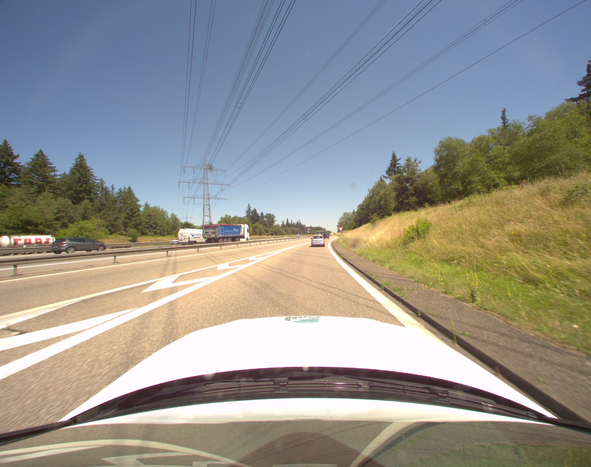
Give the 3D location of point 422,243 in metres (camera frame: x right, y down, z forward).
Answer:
(6.40, 0.60, 11.56)

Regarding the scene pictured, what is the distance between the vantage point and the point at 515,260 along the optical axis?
5.74 meters

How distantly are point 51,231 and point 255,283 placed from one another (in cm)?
7462

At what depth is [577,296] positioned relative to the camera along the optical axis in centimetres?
374

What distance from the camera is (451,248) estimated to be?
8342 mm

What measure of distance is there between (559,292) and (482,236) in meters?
4.40

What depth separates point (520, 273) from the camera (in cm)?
532

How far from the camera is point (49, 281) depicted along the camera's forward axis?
7.69 metres

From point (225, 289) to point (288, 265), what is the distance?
16.2 feet

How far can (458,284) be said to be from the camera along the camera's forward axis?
17.9 feet

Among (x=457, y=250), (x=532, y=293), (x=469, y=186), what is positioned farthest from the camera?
(x=469, y=186)

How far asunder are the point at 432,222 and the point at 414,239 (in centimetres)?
153

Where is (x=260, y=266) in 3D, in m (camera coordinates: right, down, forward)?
(-1.90, 1.62, 10.66)

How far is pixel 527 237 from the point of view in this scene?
653 cm

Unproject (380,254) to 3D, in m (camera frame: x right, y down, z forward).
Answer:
(4.80, 1.28, 13.09)

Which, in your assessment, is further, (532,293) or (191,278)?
(191,278)

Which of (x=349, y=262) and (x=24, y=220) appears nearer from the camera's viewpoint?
(x=349, y=262)

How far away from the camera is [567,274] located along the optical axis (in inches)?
178

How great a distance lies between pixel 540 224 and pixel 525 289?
11.6ft

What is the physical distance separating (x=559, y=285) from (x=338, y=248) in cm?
1764

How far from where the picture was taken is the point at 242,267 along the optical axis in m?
10.4

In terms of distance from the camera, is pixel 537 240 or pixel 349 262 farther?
pixel 349 262

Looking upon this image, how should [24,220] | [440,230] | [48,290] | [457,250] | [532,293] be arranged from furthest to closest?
[24,220] → [440,230] → [457,250] → [48,290] → [532,293]
